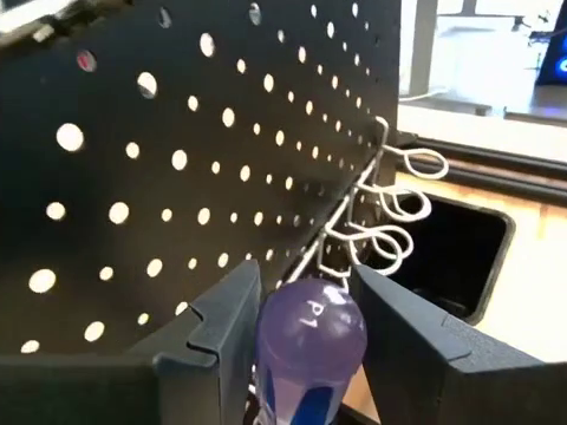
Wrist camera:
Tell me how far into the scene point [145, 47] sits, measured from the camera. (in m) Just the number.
0.101
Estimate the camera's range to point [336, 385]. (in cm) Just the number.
7.9
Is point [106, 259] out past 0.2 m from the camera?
No
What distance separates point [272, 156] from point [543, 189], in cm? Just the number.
49.8
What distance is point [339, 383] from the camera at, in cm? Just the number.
7.9
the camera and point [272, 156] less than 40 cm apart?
Yes
